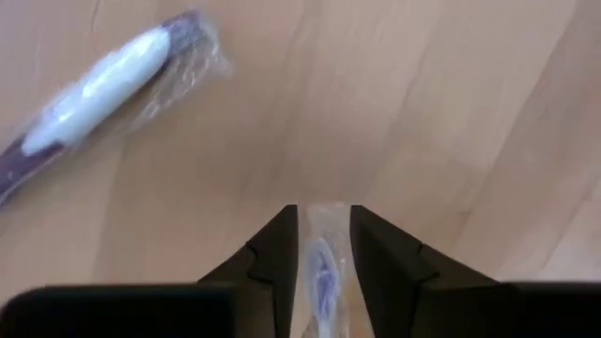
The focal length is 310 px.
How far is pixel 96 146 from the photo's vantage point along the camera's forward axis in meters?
0.11

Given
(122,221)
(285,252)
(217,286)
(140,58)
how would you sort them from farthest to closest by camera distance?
1. (122,221)
2. (140,58)
3. (285,252)
4. (217,286)

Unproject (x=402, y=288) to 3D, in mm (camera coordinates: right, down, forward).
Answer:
(22, 26, 66)

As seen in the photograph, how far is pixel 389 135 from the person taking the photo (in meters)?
0.12

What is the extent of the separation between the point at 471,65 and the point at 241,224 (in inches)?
4.21

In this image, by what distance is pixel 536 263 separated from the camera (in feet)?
0.45

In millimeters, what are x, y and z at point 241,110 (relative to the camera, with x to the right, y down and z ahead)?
(-21, -20, 110)

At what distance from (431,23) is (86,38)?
0.391 feet

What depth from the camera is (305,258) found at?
4.94 inches

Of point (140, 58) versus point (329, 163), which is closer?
point (140, 58)

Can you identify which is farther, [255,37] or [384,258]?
[255,37]

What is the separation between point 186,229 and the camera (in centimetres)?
12.0

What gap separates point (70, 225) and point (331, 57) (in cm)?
11.7

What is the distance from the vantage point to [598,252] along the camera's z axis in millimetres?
138

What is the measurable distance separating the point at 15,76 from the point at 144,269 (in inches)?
3.22

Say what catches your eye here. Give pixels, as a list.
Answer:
- clear-wrapped toothbrush (323, 253)

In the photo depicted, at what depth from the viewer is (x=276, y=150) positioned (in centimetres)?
11.5

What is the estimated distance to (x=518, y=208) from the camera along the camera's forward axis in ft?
0.42
